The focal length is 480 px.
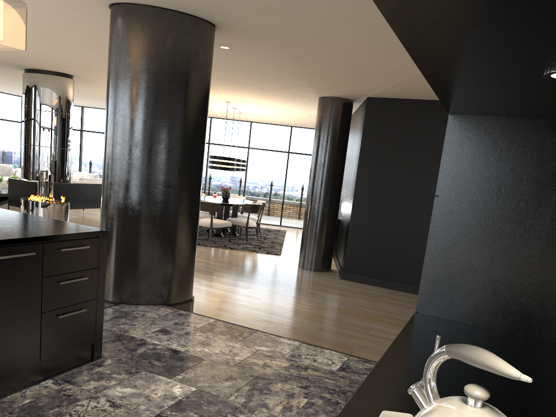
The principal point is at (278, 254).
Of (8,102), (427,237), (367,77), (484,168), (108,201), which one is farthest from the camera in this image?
(8,102)

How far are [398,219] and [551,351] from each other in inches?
212

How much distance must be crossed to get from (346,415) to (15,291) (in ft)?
6.75

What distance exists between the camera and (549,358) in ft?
5.36

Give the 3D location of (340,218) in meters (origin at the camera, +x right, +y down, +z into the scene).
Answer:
(1.17, -0.68, 9.00)

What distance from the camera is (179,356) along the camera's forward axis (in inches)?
130

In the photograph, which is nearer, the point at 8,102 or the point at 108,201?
the point at 108,201

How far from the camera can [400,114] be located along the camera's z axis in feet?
22.3

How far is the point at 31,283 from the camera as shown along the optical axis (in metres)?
2.55

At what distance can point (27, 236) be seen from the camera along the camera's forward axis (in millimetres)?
2506

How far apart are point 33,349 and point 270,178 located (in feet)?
35.9

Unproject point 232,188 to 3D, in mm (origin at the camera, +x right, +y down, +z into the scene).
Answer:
(-1259, -1840, 13306)

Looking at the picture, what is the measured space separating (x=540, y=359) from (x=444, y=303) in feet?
1.44

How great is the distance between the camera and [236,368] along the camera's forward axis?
321 centimetres

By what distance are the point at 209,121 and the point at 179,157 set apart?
932cm

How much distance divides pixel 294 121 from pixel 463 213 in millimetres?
10193

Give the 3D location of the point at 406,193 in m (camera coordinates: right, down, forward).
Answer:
(1.85, -0.88, 6.88)

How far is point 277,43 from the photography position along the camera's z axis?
181 inches

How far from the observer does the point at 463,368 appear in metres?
1.45

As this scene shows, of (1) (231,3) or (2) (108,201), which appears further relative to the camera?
(2) (108,201)

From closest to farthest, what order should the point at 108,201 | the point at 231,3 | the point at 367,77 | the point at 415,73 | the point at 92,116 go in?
the point at 231,3 → the point at 108,201 → the point at 415,73 → the point at 367,77 → the point at 92,116

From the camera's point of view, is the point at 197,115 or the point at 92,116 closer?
the point at 197,115

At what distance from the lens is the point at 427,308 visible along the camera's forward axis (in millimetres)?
2002
